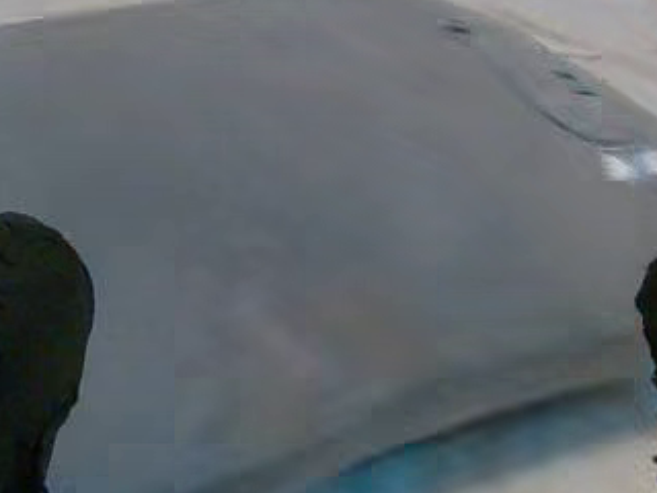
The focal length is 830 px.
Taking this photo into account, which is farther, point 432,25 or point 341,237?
point 432,25

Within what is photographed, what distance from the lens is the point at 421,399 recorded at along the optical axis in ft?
0.784

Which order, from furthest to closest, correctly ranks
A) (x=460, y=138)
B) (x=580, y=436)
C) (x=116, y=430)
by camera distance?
(x=580, y=436), (x=460, y=138), (x=116, y=430)

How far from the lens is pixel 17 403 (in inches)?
2.95

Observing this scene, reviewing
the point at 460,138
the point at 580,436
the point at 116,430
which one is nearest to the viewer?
the point at 116,430

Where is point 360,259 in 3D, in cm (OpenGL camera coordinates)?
(0.8, -0.4, -22.5)

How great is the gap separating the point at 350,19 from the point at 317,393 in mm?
137

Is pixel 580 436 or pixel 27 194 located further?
pixel 580 436

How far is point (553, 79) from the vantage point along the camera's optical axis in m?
0.292

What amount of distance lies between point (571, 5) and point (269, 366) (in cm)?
53.9

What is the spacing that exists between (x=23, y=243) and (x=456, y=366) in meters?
0.167

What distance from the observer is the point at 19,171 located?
0.698 ft

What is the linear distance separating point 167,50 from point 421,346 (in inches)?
4.70

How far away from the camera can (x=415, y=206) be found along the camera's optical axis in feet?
0.770

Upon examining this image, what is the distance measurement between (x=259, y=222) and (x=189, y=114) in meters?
0.041

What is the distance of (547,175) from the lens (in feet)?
0.841

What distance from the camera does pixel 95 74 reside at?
0.244 metres

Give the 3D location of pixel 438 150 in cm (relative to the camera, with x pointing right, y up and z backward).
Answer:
(3.2, 2.8, -24.7)

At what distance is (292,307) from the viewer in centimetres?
21.6

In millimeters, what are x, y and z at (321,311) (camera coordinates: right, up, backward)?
(-2, -17, -219)

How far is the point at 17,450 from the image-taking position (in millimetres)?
74

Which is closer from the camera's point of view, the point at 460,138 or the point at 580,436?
the point at 460,138

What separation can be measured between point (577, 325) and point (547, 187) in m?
0.042
